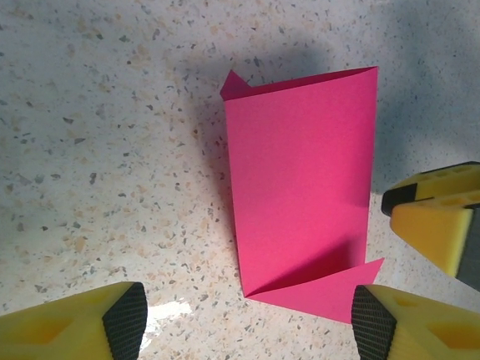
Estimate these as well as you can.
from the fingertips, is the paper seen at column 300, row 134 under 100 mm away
Yep.
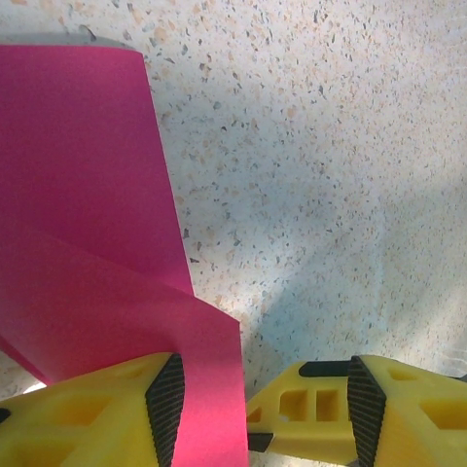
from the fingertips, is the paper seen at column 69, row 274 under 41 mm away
Nope.
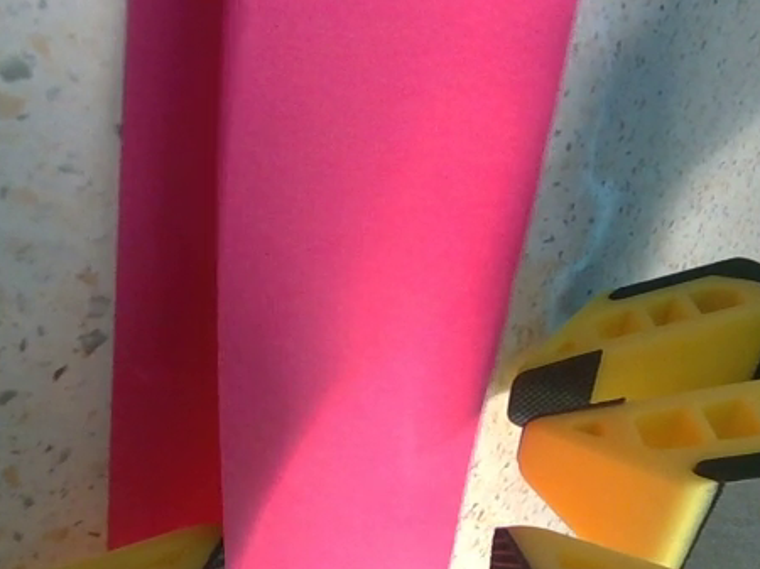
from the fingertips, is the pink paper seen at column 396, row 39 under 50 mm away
Nope.
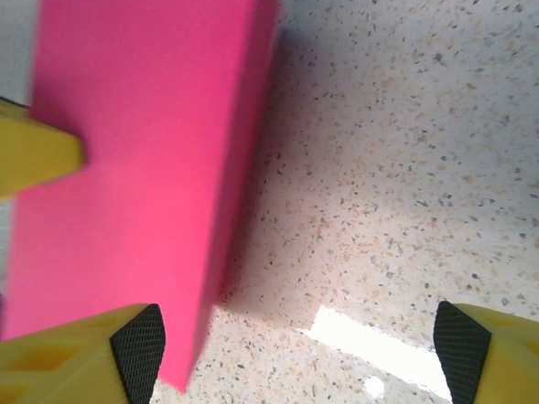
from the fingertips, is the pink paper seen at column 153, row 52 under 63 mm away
Nope.
